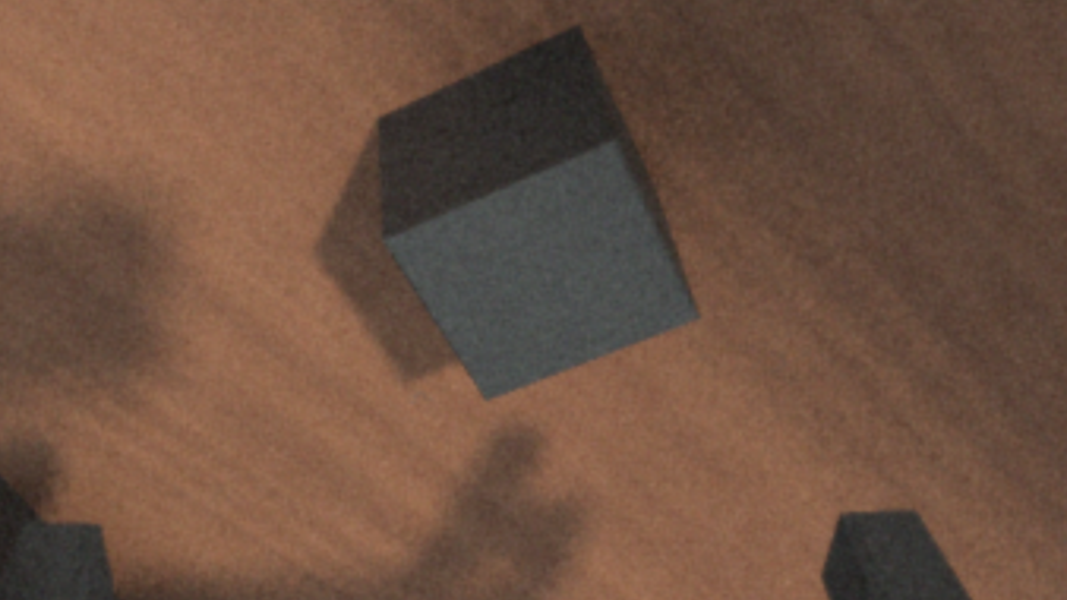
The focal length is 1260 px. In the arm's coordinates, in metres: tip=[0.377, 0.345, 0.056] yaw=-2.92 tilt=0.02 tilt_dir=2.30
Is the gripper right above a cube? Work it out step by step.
Cube: at (528, 219)
Spot straight below the gripper: (442, 280)
Offset right in the image ≈ 0.010 m
Offset up in the image ≈ 0.010 m
Image right, in the arm's axes = (cos(yaw), sin(yaw)) = (cos(-2.92), sin(-2.92)) = (-0.976, -0.220)
Image up, in the arm's axes = (-sin(yaw), cos(yaw)) = (0.220, -0.976)
Move = offset right × image right + offset up × image up = 0.010 × (-0.976, -0.220) + 0.010 × (0.220, -0.976) = (-0.008, -0.012) m
New position = tip + move = (0.377, 0.345) + (-0.008, -0.012) = (0.369, 0.333) m
Distance to move = √((-0.008)² + (-0.012)²) = 0.014 m
Lined up (within 0.02 m)? 0.014 < 0.02, so yes
